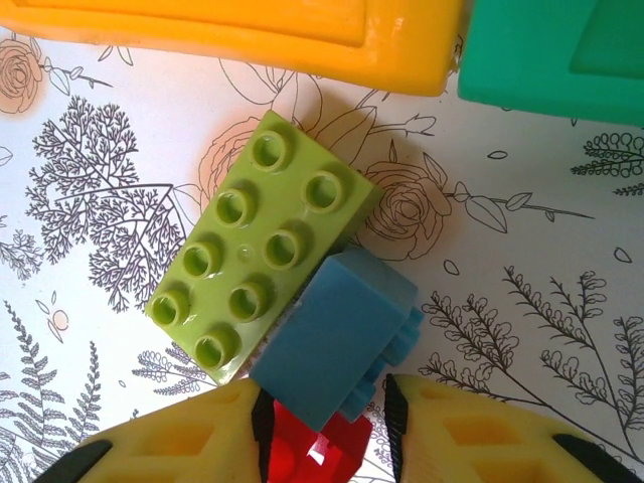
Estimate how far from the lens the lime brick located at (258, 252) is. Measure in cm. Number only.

9.4

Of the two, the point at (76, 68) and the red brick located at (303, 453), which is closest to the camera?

red brick located at (303, 453)

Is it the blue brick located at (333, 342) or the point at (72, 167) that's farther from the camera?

point at (72, 167)

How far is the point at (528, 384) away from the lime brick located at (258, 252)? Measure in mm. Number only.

74

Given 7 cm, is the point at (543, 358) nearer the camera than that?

no

